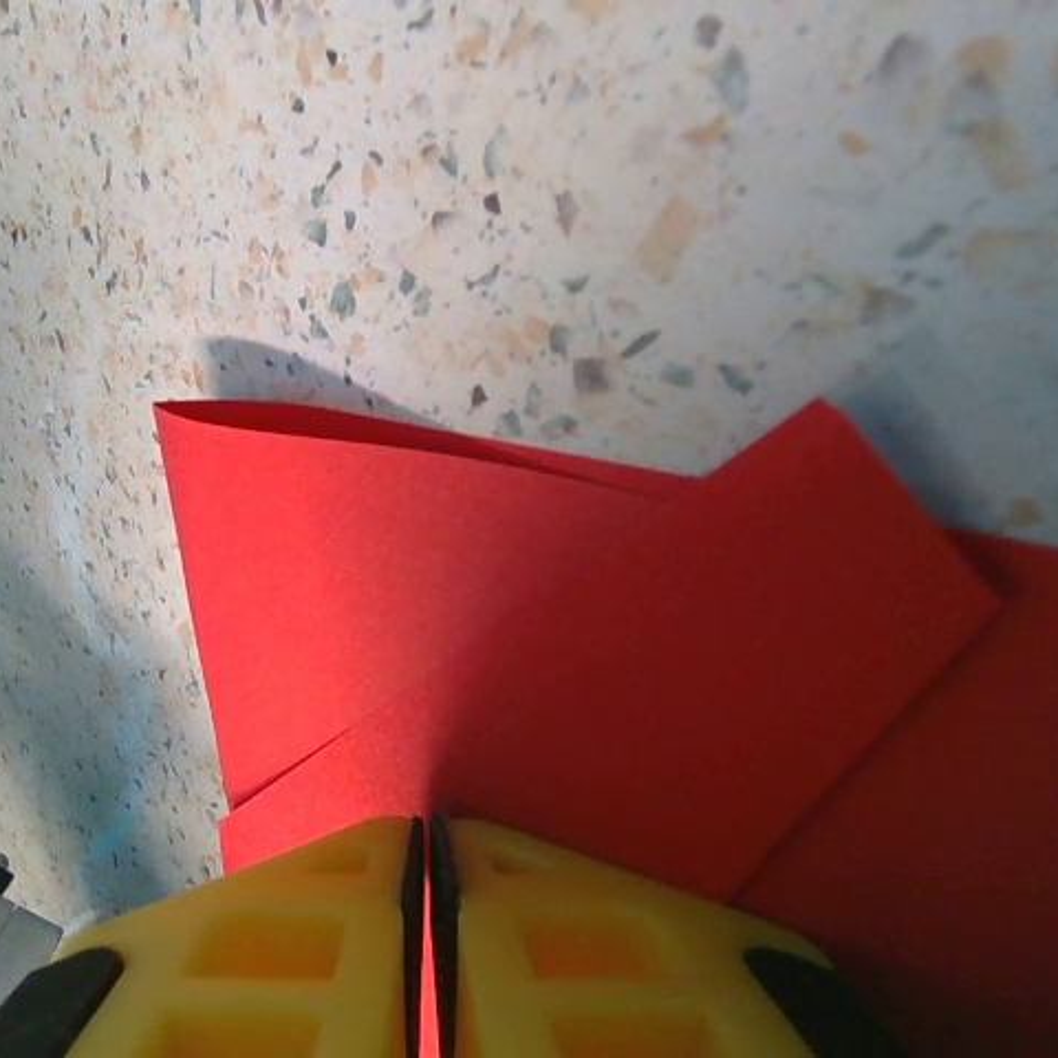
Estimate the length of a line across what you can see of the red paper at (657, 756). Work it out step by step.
Actual size ≈ 2.8 cm
Edges: (502, 610), (762, 855)
Size in pixels = sqrt((762 - 502)^2 + (855 - 610)^2) = 357 px
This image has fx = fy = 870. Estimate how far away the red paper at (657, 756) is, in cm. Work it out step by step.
Depth = focal length * actual size / size in pixels = 870 * 2.8 / 357 = 6.8 cm
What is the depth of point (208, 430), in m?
0.096
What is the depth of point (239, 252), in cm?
9.4
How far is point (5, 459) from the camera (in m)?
0.166
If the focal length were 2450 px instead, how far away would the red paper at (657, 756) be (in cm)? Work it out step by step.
Depth = focal length * actual size / size in pixels = 2450 * 2.8 / 357 = 19.2 cm
